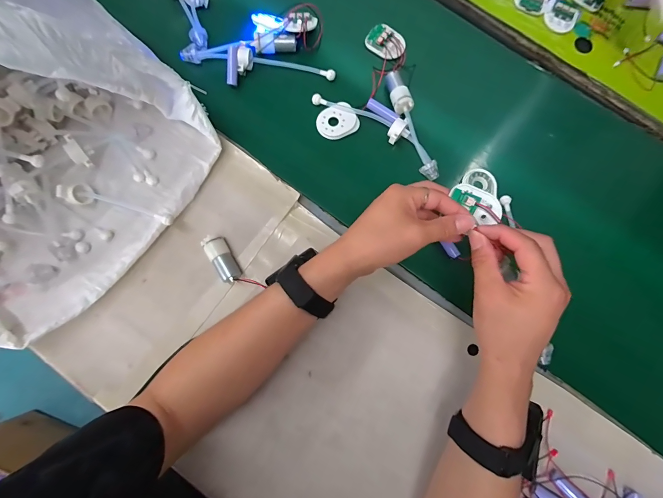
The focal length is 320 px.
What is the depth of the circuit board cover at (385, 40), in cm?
48.1
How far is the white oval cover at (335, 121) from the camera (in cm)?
45.1
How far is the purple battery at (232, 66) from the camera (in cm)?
44.7
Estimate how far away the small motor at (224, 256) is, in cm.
40.3
